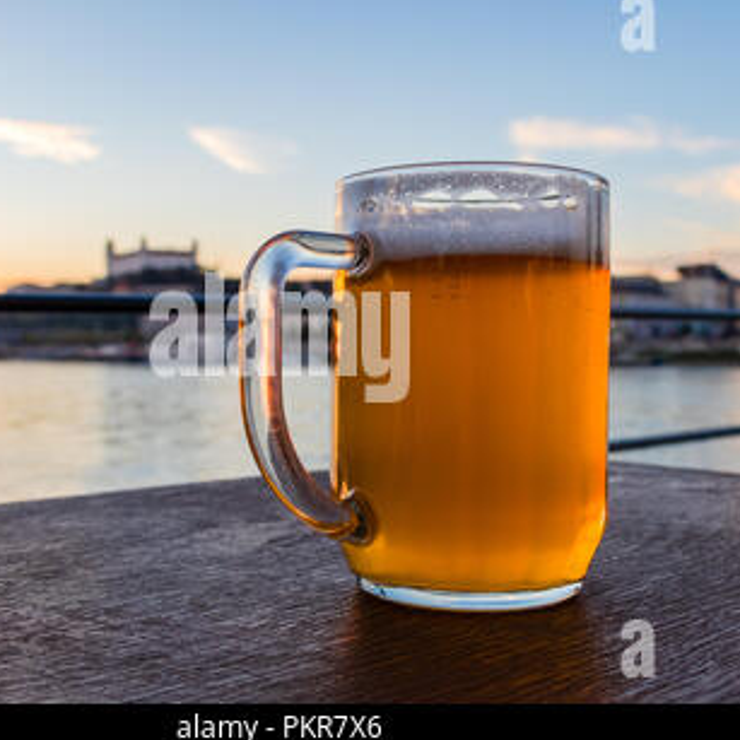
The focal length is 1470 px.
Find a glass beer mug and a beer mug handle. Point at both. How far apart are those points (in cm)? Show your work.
Glass beer mug: at (466, 377), depth ≈ 49.1 cm
Beer mug handle: at (271, 374), depth ≈ 47.1 cm
Difference in the image plane ≈ 6.5 cm
Depth difference = 49.1 − 47.1 = 2.0 cm
Straight-line distance = √(difference in the image plane² + depth difference²) = √(6.5² + 2.0²) = 6.8 cm
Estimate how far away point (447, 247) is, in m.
0.50
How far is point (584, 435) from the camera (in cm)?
50.2
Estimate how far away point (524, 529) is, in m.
0.48
